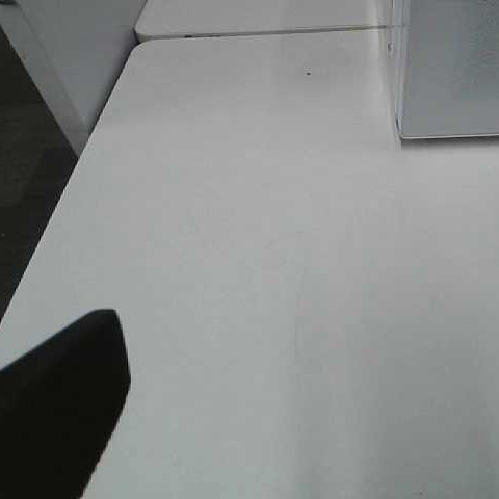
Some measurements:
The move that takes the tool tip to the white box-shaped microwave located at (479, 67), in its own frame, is 14.1 cm to the right, 4.2 cm up and 37.5 cm forward.
